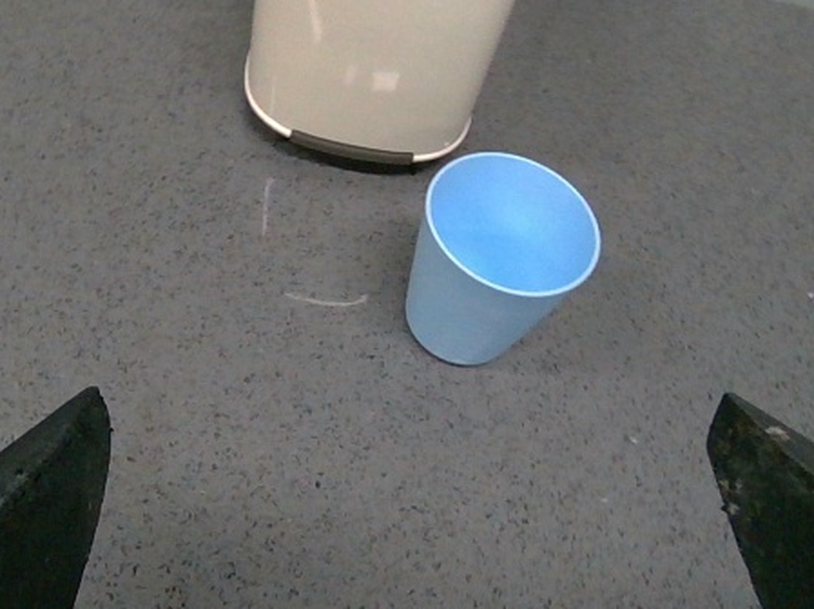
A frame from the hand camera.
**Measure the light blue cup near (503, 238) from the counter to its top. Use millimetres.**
Its top is 80 millimetres up.

